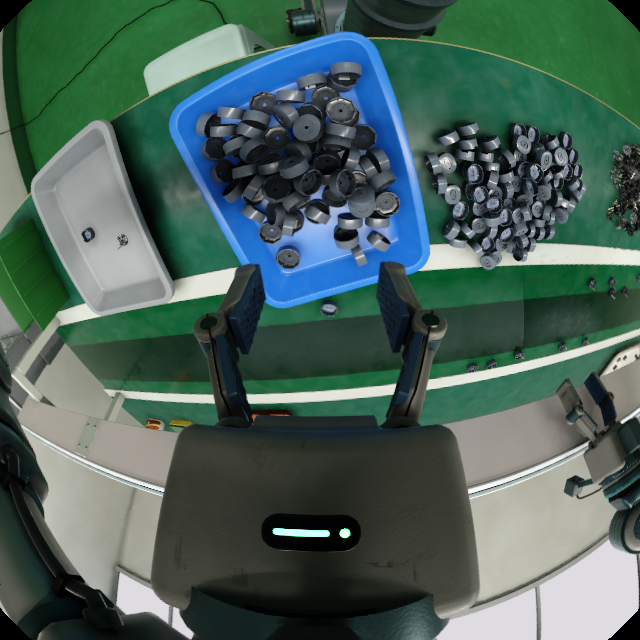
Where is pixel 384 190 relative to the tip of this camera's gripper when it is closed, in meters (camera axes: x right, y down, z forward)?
(0.083, -0.151, 0.162)

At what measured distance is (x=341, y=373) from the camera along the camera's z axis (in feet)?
1.922

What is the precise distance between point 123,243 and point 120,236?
1.4 cm

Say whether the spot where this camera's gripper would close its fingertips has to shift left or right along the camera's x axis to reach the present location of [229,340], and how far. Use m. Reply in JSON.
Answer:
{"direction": "left", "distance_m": 0.039}

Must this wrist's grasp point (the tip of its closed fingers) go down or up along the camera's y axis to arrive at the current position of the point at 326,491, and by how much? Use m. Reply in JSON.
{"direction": "down", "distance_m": 0.050}

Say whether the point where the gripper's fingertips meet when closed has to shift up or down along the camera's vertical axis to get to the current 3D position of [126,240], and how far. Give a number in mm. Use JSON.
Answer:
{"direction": "up", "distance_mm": 124}

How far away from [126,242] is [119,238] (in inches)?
0.67

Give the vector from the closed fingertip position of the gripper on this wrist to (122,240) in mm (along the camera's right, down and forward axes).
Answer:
(-347, -125, 214)

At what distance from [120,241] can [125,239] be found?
0.047 feet

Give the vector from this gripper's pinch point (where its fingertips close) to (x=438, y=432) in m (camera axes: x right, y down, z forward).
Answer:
(0.028, 0.042, -0.083)

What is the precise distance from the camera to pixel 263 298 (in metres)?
0.144

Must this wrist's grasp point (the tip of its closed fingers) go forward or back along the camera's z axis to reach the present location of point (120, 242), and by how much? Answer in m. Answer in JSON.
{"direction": "forward", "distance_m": 0.216}

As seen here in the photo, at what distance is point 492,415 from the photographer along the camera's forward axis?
0.264 metres

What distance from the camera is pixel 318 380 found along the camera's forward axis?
0.605 metres

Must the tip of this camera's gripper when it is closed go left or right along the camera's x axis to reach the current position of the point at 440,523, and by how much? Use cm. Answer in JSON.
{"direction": "right", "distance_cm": 2.4}

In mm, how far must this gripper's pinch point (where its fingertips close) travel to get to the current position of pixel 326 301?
309

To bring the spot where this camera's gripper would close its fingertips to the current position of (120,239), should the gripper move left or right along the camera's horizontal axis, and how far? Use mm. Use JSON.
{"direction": "left", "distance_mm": 352}

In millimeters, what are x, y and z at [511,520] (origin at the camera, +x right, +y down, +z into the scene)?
(1150, 1204, 915)

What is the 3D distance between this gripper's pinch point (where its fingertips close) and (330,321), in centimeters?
34.6

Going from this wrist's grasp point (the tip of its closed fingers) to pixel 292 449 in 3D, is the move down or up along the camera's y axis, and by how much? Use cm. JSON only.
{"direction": "down", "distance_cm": 4.3}
